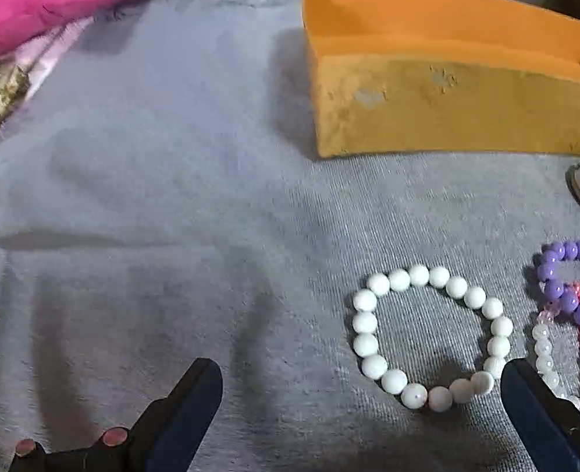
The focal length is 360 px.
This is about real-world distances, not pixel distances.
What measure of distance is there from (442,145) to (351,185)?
6.2 cm

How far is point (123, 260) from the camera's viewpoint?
17.1 cm

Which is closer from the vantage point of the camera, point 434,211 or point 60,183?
point 434,211

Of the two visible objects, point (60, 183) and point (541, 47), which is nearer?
point (60, 183)

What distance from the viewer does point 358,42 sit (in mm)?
302

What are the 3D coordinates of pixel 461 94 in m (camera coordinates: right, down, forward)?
(0.087, -0.077, 0.163)

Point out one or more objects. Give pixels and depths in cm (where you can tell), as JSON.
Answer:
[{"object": "white bead bracelet", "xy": [431, 338]}, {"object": "grey cloth", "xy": [125, 224], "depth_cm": 18.7}, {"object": "orange box", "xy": [475, 112], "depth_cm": 17.1}]

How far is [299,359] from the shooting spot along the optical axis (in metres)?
0.13

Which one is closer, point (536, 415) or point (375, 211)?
point (536, 415)

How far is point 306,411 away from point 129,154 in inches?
7.93

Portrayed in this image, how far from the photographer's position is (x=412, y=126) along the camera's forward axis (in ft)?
0.59

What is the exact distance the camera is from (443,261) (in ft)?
0.50

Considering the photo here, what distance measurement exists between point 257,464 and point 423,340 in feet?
0.26

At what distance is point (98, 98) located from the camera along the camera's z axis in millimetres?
298

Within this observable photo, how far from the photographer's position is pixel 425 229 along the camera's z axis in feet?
0.54

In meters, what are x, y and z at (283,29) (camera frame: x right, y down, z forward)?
(-0.017, -0.231, 0.354)

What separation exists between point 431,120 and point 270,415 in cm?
16.5

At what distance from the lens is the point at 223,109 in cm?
25.0
